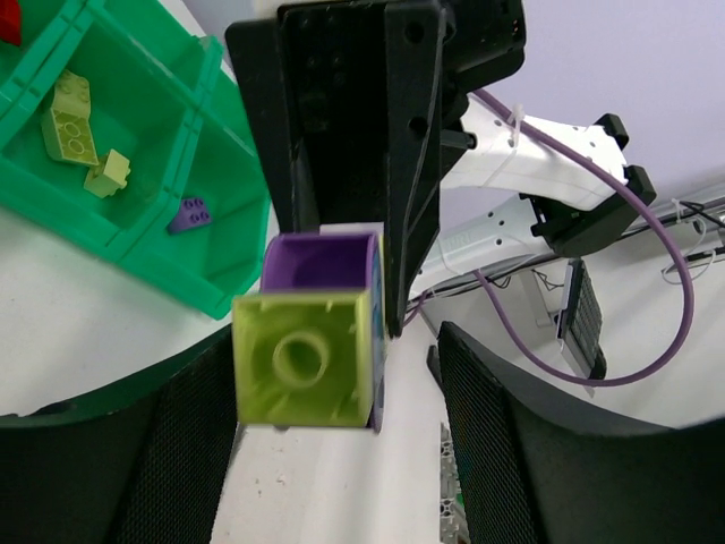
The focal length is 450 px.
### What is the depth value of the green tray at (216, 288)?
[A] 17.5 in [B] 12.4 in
A

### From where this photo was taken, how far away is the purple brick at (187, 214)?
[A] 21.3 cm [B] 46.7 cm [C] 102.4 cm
B

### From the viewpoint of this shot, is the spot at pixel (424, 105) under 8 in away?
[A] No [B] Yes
B

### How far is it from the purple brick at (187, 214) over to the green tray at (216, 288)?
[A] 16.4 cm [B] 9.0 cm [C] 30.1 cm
B

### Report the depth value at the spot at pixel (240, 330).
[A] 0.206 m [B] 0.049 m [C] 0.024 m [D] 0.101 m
D

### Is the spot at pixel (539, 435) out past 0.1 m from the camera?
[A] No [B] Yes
A

